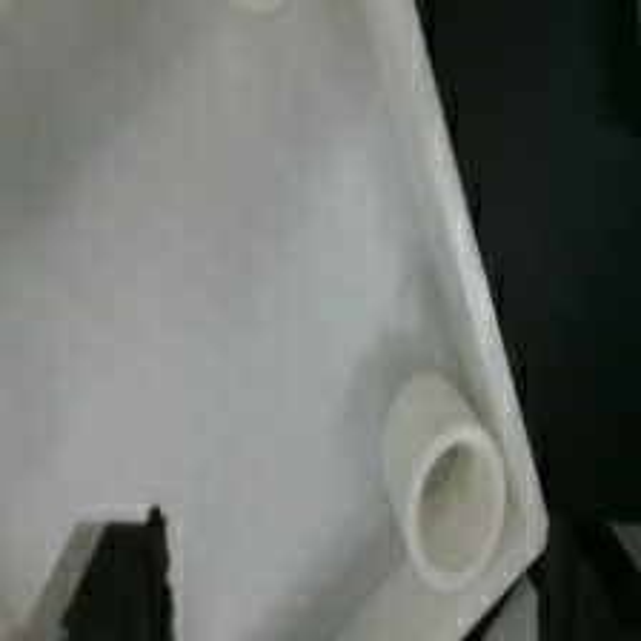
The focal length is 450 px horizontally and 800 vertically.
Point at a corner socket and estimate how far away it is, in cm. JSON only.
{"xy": [453, 493], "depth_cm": 16.7}
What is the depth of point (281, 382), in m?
0.152
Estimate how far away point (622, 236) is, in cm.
16.9
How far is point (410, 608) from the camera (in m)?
0.175
